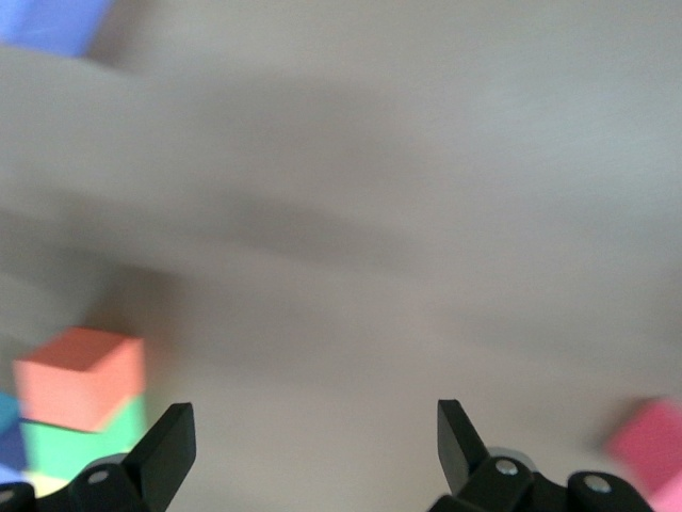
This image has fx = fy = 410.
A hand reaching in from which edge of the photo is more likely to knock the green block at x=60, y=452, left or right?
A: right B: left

B

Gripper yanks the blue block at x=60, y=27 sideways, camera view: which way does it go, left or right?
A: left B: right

B

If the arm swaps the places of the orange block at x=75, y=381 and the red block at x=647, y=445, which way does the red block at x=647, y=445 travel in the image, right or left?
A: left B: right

A

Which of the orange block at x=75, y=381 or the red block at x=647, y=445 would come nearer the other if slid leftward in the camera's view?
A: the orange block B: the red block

B

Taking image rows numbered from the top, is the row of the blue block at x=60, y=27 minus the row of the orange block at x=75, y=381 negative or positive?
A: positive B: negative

B

